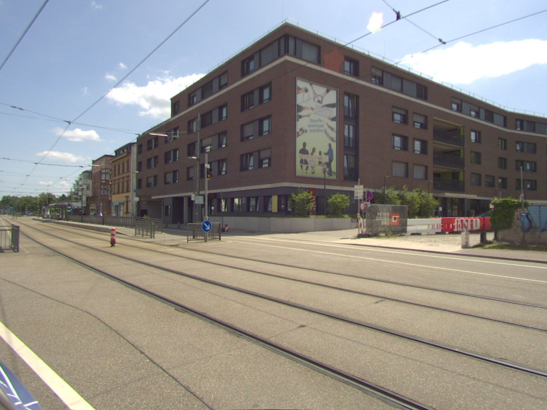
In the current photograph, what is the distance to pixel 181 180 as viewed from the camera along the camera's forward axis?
146 ft

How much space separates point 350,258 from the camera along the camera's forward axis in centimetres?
1132

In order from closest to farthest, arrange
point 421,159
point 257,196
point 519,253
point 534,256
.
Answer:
point 534,256
point 519,253
point 257,196
point 421,159

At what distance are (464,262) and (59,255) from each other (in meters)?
13.8

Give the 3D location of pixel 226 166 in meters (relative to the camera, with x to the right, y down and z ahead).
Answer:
(-4.89, -3.90, 35.81)

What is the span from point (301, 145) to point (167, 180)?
26.3m

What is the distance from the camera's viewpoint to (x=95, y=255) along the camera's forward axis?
1207cm

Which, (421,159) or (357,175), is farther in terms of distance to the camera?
(421,159)

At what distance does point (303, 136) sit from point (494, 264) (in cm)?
2141

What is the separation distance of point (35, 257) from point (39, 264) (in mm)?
2070

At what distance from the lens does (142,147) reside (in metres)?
56.9

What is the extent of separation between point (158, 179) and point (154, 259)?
140ft

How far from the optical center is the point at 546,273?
28.2ft

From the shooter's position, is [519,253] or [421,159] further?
[421,159]

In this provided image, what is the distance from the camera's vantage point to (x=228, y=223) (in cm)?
3333

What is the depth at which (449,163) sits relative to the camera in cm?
4289

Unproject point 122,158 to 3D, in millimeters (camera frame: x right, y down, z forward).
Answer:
(-29264, -8800, 66167)

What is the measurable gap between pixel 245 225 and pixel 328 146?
10.4 meters

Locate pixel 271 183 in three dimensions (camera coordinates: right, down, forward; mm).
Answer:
(-201, -1789, 29882)

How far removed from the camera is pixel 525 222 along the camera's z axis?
49.7 feet

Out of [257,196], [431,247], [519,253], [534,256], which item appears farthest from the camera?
[257,196]

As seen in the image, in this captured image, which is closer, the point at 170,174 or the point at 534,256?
the point at 534,256

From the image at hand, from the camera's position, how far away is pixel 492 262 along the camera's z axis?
1090 cm
